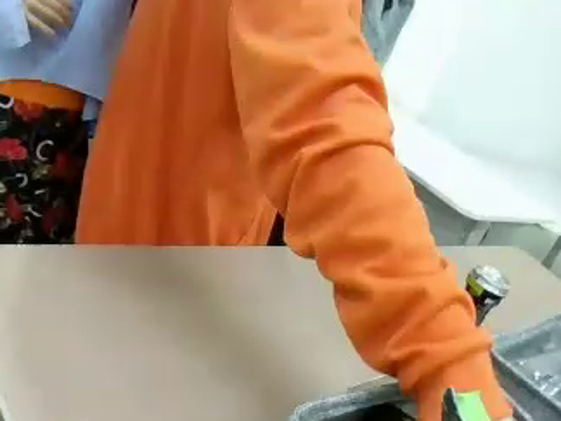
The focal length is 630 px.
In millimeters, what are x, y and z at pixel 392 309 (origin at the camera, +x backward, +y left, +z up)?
(-480, -87, -76)

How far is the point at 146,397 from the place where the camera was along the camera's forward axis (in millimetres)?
511

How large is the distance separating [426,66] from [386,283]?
2076 mm

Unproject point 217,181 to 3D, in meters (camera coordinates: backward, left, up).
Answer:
(-0.764, 0.077, 0.036)

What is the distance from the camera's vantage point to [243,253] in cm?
81.8

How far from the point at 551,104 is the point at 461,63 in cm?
85.6

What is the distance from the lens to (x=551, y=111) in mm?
3052

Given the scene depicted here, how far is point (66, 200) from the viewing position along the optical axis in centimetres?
106.8

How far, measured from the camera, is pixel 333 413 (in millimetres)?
483

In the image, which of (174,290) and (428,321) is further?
(174,290)

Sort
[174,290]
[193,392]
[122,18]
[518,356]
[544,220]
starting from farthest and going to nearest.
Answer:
[544,220], [122,18], [518,356], [174,290], [193,392]

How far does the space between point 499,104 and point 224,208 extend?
90.36 inches

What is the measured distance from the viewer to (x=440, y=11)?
2305mm

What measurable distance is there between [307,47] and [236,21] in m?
0.087

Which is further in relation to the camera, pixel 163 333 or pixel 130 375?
pixel 163 333

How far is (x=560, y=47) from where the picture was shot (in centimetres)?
281.2

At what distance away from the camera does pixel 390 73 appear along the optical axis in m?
2.351

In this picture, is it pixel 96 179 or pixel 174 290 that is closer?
pixel 174 290

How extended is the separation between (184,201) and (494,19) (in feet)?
6.962

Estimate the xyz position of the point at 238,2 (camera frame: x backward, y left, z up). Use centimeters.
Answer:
(-60.0, 4.0, 20.6)

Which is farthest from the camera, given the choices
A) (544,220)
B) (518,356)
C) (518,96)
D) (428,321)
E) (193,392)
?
(518,96)

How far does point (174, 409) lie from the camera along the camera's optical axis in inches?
20.09

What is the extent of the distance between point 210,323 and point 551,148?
3.077 metres
